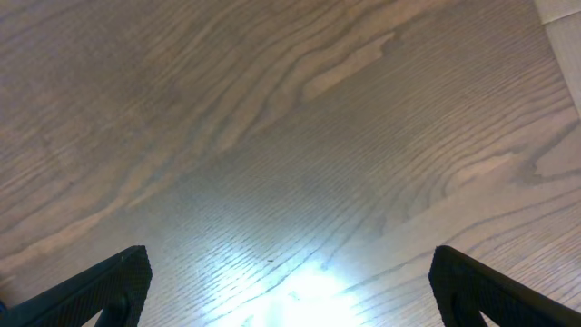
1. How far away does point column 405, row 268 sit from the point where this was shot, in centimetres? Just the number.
35.6
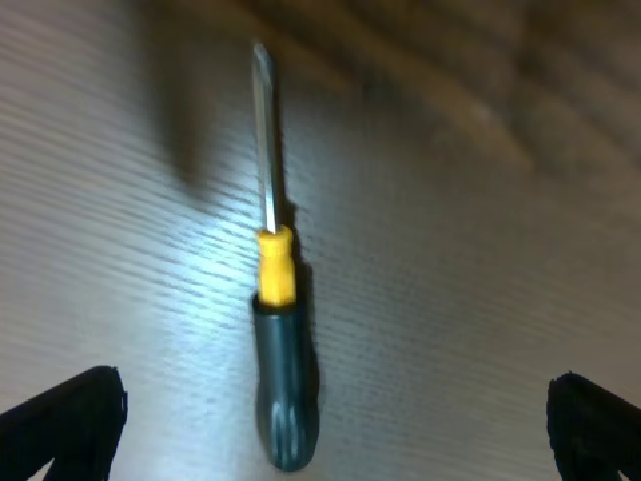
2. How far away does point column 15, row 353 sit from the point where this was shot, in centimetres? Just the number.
15.8
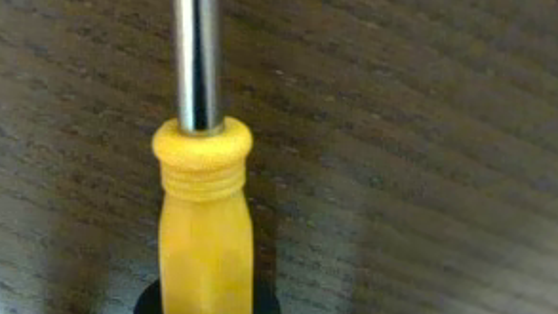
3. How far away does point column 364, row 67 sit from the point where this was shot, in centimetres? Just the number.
7.4
